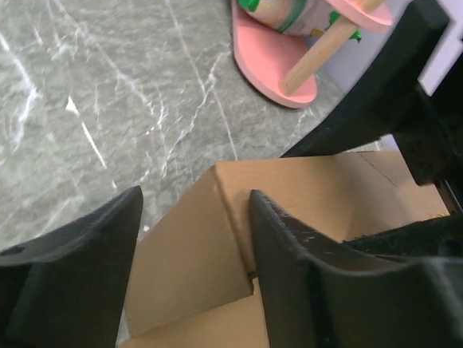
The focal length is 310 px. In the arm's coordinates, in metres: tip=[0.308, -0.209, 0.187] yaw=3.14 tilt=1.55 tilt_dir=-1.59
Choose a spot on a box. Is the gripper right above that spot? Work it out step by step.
Box: pixel (194, 267)
Going straight down, the gripper lands at: (109, 287)
Gap right in the picture: about 0.016 m
Gap up in the picture: about -0.022 m, ignoring height (the point only appears above the landing spot because of the viewpoint)
Picture right, in the arm's axes = (cos(yaw), sin(yaw)) = (cos(3.14), sin(3.14)) = (-1.000, 0.002)
Picture up, in the arm's axes = (-sin(yaw), cos(yaw)) = (-0.002, -1.000)
Move = gap right * picture right + gap up * picture up = 0.016 * (-1.000, 0.002) + (-0.022) * (-0.002, -1.000) = (-0.016, 0.022) m
New position = tip + move = (0.308, -0.209) + (-0.016, 0.022) = (0.292, -0.187) m
Length of the move = sqrt((-0.016)^2 + 0.022^2) = 0.027 m
Lined up (within 0.02 m)? 0.027 >= 0.02, so no
